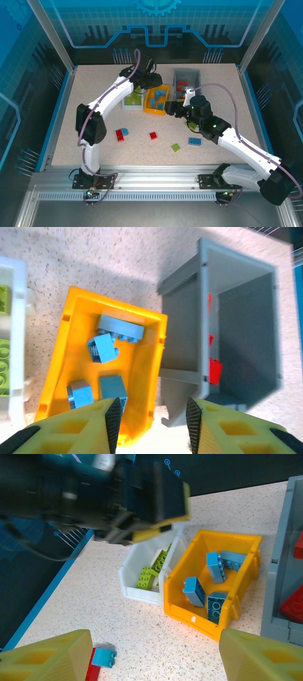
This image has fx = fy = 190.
The left-right offset of the grey bin at [182, 340] with respect to the end effector is 38 millimetres right.
Relative to the camera, the grey bin at [182, 340] sits at a depth of 254 millimetres.
With respect to the gripper tips, the lateral displacement of the yellow bin at [147, 369] is 9 millimetres left.
